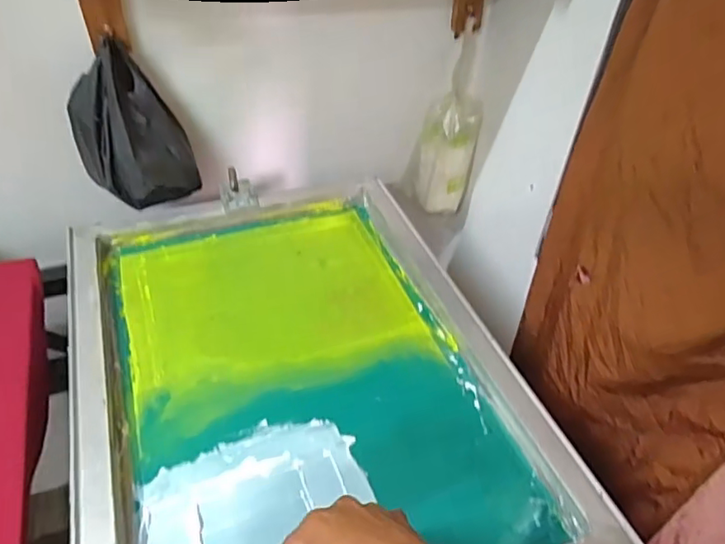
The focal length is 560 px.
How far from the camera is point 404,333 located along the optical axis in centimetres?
71.9

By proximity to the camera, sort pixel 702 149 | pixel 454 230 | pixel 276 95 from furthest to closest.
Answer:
pixel 454 230, pixel 276 95, pixel 702 149

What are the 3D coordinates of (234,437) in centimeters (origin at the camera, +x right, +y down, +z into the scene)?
(-13.3, 17.5, 60.9)

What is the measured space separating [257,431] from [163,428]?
3.86 inches

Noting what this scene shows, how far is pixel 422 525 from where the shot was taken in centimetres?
54.7

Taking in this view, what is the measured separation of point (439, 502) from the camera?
56.2 centimetres

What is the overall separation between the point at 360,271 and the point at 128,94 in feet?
1.311

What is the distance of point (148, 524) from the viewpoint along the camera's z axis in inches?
21.24

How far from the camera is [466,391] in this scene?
65.5 centimetres

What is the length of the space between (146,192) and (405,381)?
477mm

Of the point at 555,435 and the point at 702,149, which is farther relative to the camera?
the point at 555,435

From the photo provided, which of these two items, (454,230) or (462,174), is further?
(454,230)

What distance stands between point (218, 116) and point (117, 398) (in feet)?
1.518

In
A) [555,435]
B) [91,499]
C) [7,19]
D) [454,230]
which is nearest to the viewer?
[91,499]

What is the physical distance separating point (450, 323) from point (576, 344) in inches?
6.31

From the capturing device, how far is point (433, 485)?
0.574 m

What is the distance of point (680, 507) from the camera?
0.589 meters

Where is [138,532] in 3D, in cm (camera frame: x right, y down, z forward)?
(-20.3, 23.7, 53.3)

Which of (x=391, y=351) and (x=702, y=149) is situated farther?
(x=391, y=351)

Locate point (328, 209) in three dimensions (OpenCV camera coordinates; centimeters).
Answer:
(-5.3, -10.1, 91.2)

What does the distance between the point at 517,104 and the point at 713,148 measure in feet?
1.641

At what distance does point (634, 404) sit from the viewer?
2.108 feet

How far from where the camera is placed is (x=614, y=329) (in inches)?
24.08
